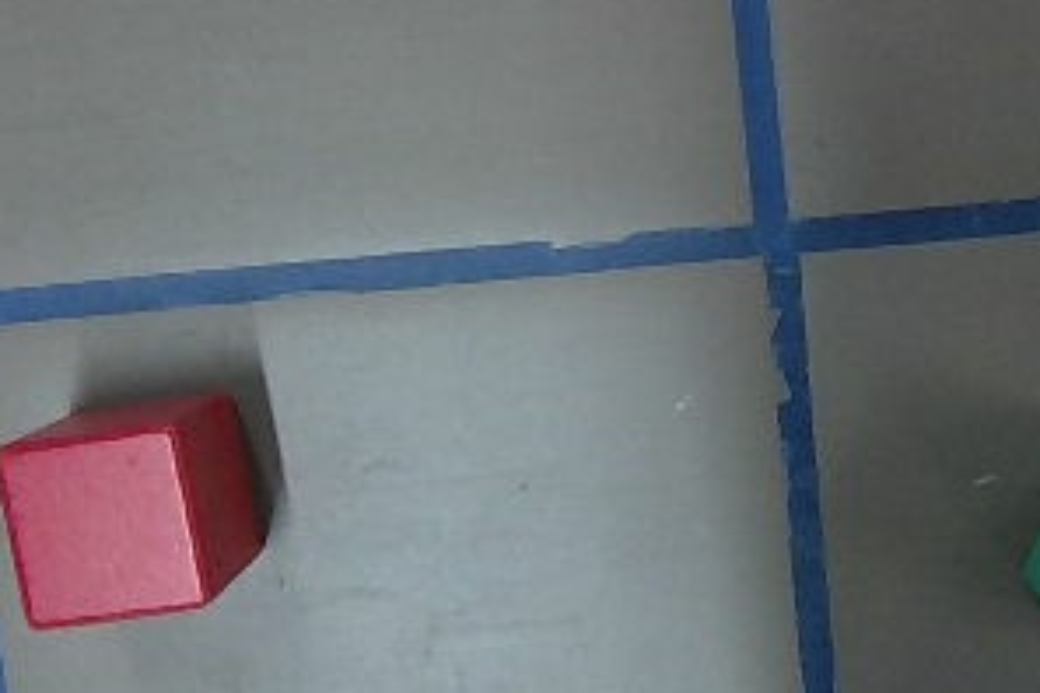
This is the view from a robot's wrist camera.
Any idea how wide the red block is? 65 millimeters
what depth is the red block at 416 millimeters
